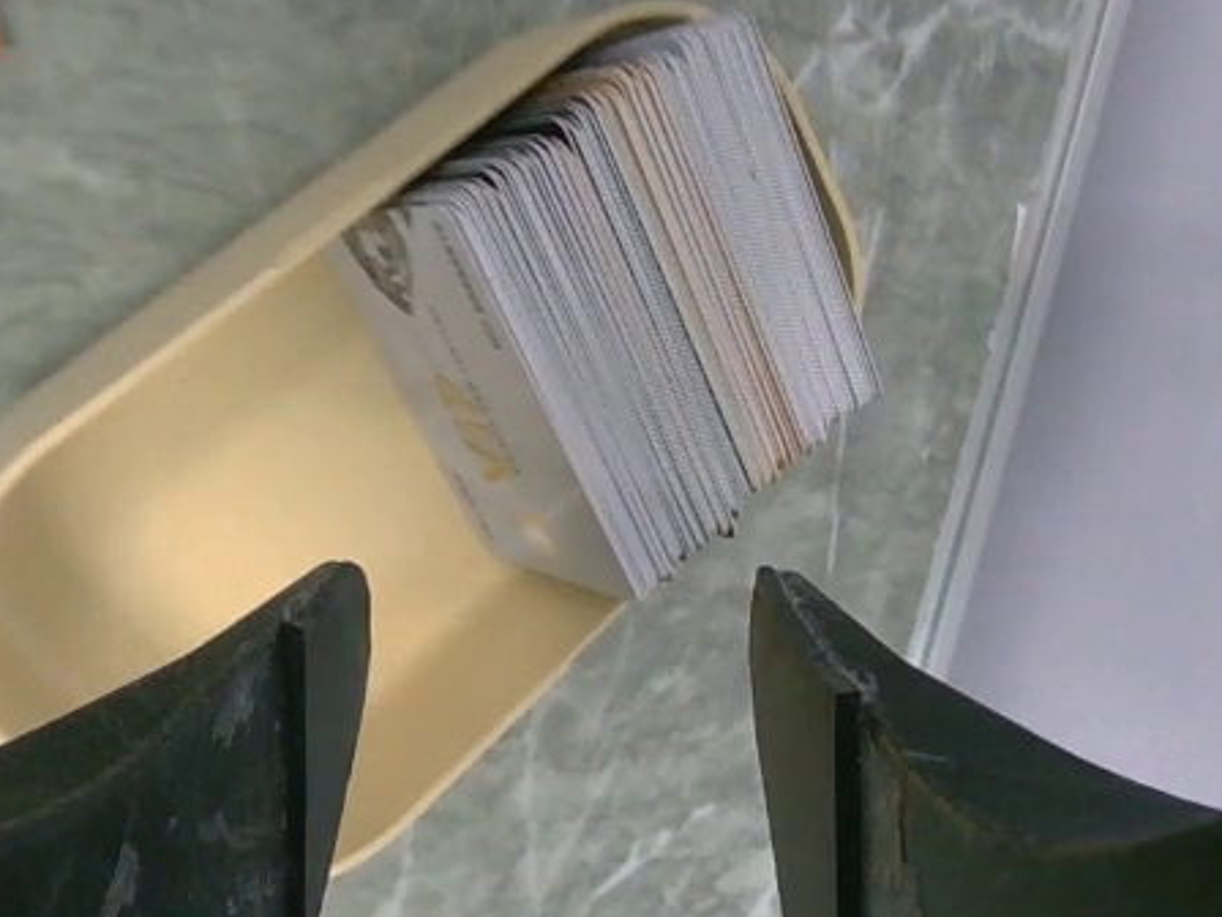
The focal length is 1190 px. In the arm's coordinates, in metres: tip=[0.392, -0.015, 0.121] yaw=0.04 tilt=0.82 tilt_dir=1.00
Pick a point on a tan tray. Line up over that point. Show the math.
Tan tray: at (208, 462)
Spot straight below the gripper: (289, 426)
Gap right in the image ≈ -0.017 m
Gap up in the image ≈ -0.005 m
Image right, in the arm's axes = (cos(yaw), sin(yaw)) = (cos(0.04), sin(0.04)) = (0.999, 0.040)
Image up, in the arm's axes = (-sin(yaw), cos(yaw)) = (-0.040, 0.999)
Move = gap right × image right + gap up × image up = -0.017 × (0.999, 0.040) + (-0.005) × (-0.040, 0.999) = (-0.017, -0.006) m
Target = tip + move = (0.392, -0.015) + (-0.017, -0.006) = (0.375, -0.021) m
Distance to move = √((-0.017)² + (-0.006)²) = 0.018 m
Lined up before moving (within 0.02 m)? 0.018 < 0.02, so yes
